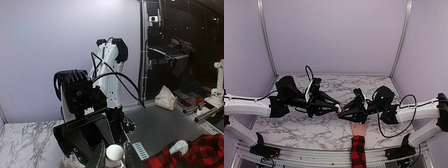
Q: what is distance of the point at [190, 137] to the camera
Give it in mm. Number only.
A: 458
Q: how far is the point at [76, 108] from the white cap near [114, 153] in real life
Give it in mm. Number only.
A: 89
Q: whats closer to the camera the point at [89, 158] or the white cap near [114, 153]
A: white cap near [114, 153]
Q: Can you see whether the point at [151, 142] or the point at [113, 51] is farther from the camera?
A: point at [151, 142]
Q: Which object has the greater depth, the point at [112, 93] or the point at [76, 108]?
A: point at [112, 93]
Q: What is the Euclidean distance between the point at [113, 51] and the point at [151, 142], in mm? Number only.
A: 415
